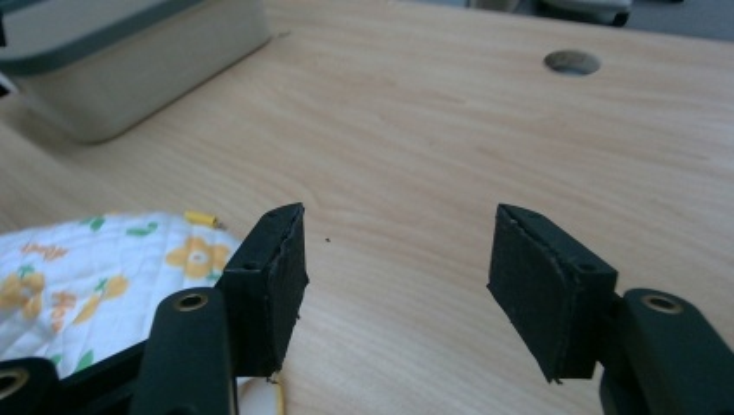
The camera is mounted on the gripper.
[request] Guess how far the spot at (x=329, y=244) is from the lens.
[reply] 0.243 metres.
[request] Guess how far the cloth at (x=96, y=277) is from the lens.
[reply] 0.176 metres.
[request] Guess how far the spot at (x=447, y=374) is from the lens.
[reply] 0.182 metres.
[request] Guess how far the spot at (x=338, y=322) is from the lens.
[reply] 0.207 metres.
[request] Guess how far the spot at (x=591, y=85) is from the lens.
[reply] 0.327 metres.
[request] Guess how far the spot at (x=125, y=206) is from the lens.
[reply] 0.290 metres.
